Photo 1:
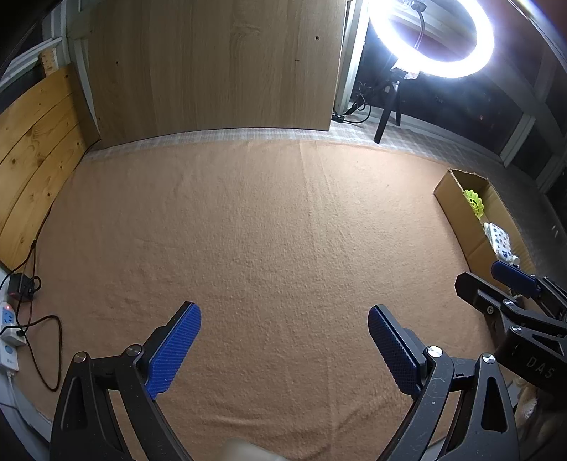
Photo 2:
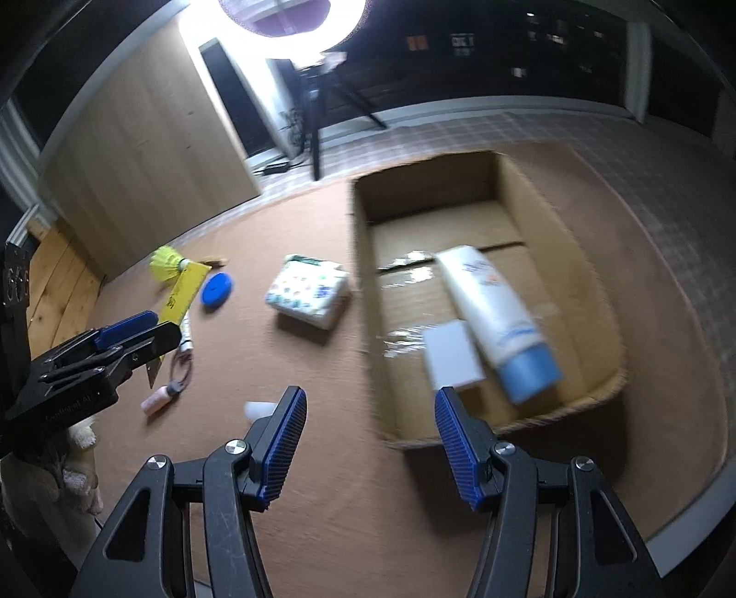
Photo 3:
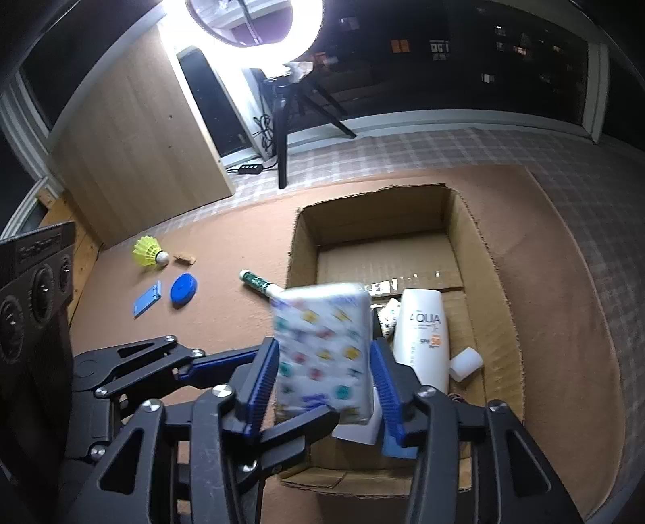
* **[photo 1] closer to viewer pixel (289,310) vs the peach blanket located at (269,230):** pixel (289,310)
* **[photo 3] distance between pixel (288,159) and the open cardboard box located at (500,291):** 45.4 cm
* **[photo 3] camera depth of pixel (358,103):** 42.8 cm
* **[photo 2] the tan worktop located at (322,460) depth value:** 21.0 cm
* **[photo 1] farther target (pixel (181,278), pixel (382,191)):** pixel (382,191)
